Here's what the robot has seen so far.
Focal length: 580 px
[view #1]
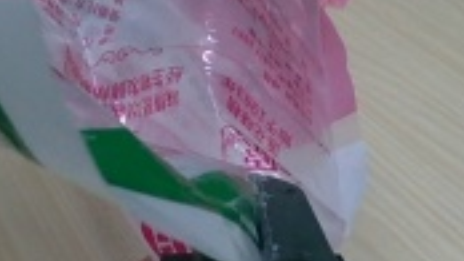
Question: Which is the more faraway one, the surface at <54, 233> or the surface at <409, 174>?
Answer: the surface at <409, 174>

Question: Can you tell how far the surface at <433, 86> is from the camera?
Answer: 38.9 centimetres

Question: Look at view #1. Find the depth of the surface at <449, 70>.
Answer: 40.6 centimetres

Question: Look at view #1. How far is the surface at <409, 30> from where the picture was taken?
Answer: 43.8 centimetres

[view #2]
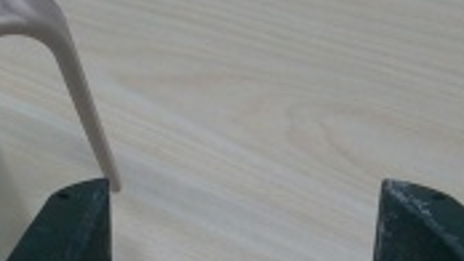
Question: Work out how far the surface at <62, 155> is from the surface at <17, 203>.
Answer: 3.8 centimetres

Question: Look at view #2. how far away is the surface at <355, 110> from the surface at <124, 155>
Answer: 9.3 centimetres

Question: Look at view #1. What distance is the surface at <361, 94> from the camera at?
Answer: 37.2 centimetres

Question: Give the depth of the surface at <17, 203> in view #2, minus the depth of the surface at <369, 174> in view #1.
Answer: -13.4 centimetres

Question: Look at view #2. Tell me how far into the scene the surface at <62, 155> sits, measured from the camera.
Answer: 21.8 centimetres

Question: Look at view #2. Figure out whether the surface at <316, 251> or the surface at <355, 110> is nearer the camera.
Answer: the surface at <316, 251>

